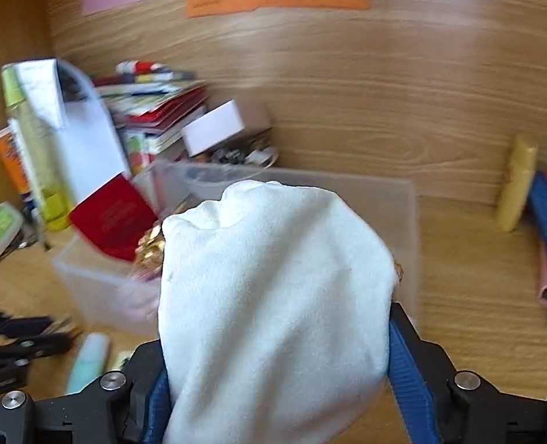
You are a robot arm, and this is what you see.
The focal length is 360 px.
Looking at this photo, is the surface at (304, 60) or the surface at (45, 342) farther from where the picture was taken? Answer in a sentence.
I'd go with the surface at (304, 60).

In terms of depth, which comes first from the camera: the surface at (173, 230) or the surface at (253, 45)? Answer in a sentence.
Pretty sure it's the surface at (173, 230).

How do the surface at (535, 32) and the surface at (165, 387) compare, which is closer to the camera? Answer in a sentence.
I'd say the surface at (165, 387).

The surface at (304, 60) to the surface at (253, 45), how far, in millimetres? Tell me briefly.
Best guess: 61 millimeters.

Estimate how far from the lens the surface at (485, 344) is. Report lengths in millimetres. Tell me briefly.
About 228 millimeters.

